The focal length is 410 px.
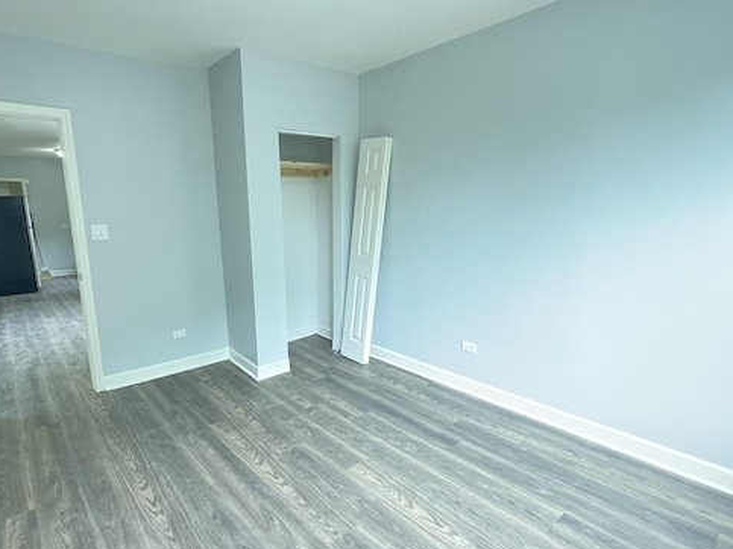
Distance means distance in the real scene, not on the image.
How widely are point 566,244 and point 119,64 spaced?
346cm

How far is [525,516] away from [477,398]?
124cm

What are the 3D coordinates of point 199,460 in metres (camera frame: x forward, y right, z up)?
(2.41, -1.03, -1.14)

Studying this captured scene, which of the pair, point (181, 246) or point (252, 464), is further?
point (181, 246)

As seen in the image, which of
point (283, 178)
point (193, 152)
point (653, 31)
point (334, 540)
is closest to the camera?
point (334, 540)

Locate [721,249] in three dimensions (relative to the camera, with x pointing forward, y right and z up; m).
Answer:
(2.22, 1.74, 0.12)

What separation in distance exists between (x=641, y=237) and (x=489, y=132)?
46.8 inches

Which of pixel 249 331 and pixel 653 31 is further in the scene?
pixel 249 331

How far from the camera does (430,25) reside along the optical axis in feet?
9.50

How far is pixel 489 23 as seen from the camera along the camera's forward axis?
2.91 m

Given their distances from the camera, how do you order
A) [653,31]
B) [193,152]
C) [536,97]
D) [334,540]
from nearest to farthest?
[334,540] → [653,31] → [536,97] → [193,152]

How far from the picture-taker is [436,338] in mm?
3557

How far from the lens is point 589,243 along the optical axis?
2.64 m

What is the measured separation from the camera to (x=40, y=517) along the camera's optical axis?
1.88 metres

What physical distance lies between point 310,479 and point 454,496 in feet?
2.57

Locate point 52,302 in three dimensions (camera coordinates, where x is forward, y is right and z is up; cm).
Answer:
(643, -523, -47)

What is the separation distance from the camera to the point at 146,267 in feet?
11.1

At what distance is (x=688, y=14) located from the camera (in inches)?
87.7

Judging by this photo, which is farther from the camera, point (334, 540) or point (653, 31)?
point (653, 31)

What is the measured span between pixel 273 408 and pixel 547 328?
202 cm

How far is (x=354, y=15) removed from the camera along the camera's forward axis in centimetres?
269

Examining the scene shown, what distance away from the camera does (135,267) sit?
331 centimetres

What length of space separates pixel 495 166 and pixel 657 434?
6.30ft
